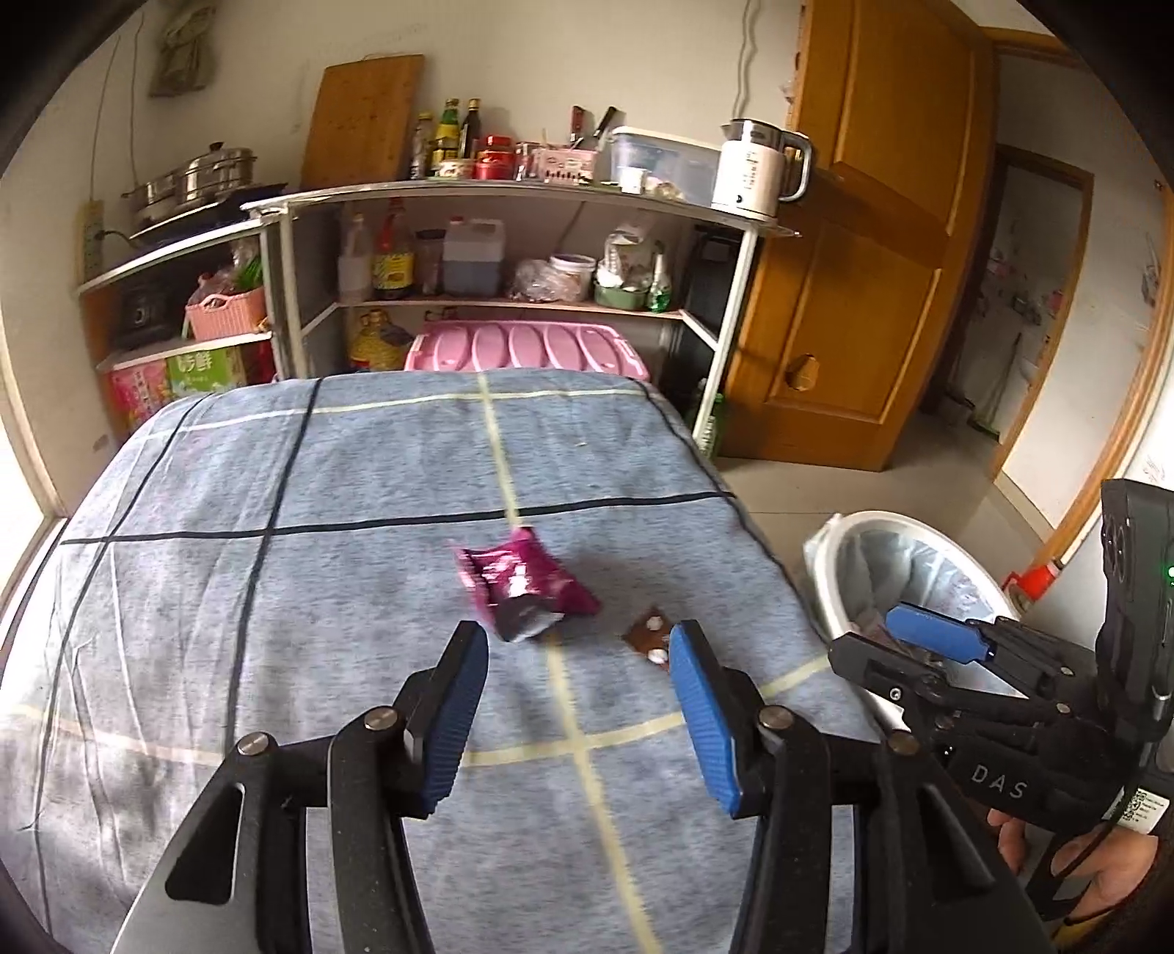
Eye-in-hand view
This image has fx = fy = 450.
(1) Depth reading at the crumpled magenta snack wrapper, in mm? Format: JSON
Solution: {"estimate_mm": 206}
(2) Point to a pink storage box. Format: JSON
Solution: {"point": [529, 349]}
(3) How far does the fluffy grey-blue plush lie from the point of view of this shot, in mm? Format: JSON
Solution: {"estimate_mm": null}
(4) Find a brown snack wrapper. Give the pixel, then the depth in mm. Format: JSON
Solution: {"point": [650, 637], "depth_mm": 227}
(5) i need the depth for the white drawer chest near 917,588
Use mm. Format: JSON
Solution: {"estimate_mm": null}
